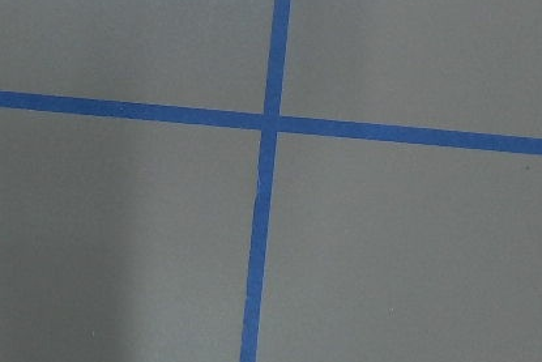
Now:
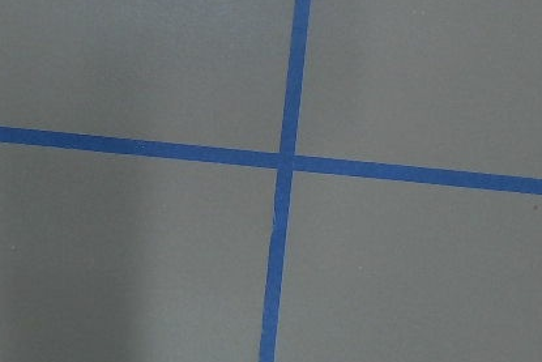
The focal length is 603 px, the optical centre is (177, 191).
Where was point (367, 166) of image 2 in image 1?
[354, 126]
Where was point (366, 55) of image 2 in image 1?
[353, 11]
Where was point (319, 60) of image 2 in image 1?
[304, 17]
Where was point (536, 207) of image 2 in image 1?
[527, 167]
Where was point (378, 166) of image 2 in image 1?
[365, 126]
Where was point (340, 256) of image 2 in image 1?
[326, 219]
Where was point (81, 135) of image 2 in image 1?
[59, 97]
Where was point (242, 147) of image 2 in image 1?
[225, 107]
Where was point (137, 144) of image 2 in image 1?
[117, 106]
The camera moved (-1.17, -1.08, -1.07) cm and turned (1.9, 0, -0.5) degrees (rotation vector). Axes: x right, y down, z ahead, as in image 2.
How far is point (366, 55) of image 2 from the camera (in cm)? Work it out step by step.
Match in image 1: (353, 11)
Lens distortion: small
With the camera's turn undone = (353, 11) rotated by (-1.9, 0, 0.5) degrees = (353, 34)
Disparity in y = 34 - 55 = -21 px
Pixels from centre = 34 - 191 = -157 px
Depth = (focal length × move down - pixels from centre × move ahead) / disparity = (603 × (-1.08) - (-157) × (-1.07)) / (-21) = (-651.24 - 167.99) / (-21) = -819.23 / (-21) = 39.0 cm
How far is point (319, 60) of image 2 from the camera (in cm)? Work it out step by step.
Match in image 1: (304, 17)
Lens distortion: small
With the camera's turn undone = (304, 17) rotated by (-1.9, 0, 0.5) degrees = (304, 40)
Disparity in y = 40 - 60 = -20 px
Pixels from centre = 40 - 191 = -151 px
Depth = (focal length × move down - pixels from centre × move ahead) / disparity = (603 × (-1.08) - (-151) × (-1.07)) / (-20) = (-651.24 - 161.57) / (-20) = -812.81 / (-20) = 40.6 cm
